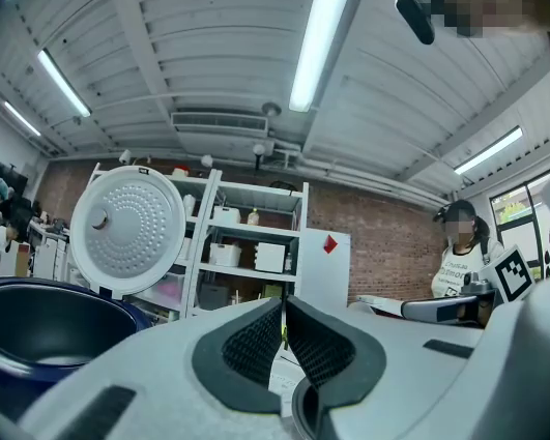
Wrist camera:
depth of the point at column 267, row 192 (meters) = 1.52
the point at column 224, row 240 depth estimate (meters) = 1.91
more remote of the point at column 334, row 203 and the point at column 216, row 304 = point at column 334, row 203
